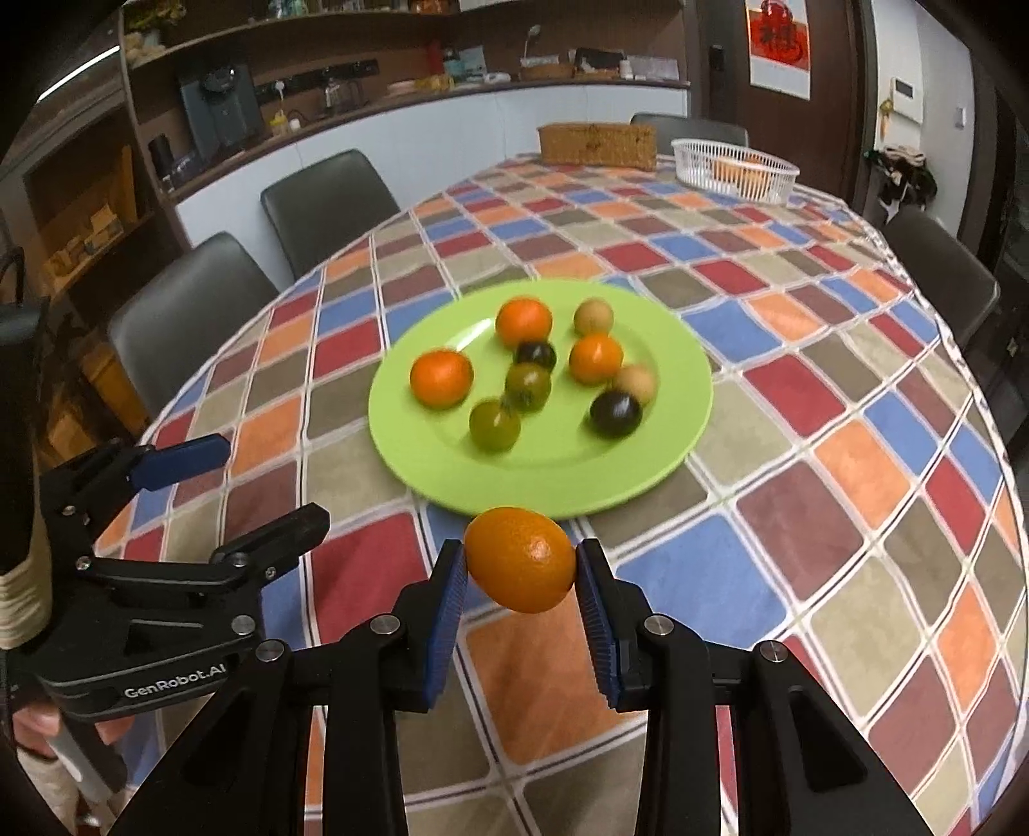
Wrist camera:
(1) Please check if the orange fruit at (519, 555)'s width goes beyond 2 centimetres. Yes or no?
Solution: yes
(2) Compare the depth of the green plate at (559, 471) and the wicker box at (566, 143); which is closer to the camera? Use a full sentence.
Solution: Looking at the green plate at (559, 471) and the wicker box at (566, 143), what sits nearer the lens is the green plate.
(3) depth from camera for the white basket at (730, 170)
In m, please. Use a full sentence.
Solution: The distance between the lens and the white basket at (730, 170) is 0.501 metres.
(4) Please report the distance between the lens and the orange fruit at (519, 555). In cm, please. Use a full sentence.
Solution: Relative to the camera, the orange fruit at (519, 555) sits at a depth of 11.3 centimetres.
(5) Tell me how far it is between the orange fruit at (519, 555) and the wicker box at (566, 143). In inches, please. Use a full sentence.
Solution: The distance separating the orange fruit at (519, 555) and the wicker box at (566, 143) is roughly 35.3 inches.
